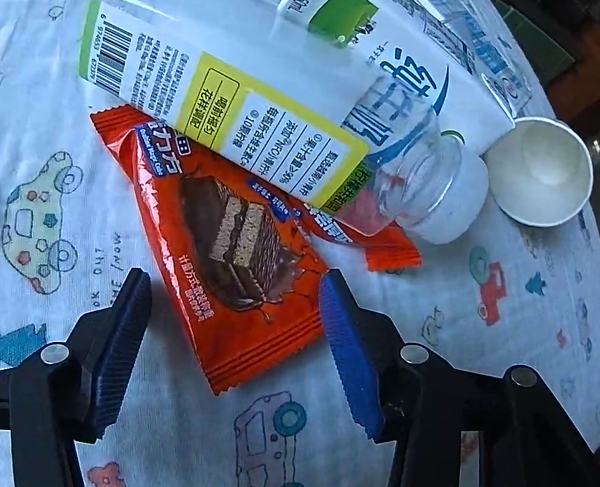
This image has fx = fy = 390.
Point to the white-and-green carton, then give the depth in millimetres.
(411, 55), 136 millimetres
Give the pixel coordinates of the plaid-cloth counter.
I don't see any plaid-cloth counter in this image.
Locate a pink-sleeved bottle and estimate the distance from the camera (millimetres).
I can't find the pink-sleeved bottle in this picture.
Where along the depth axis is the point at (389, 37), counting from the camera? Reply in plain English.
Estimated at 133 millimetres.
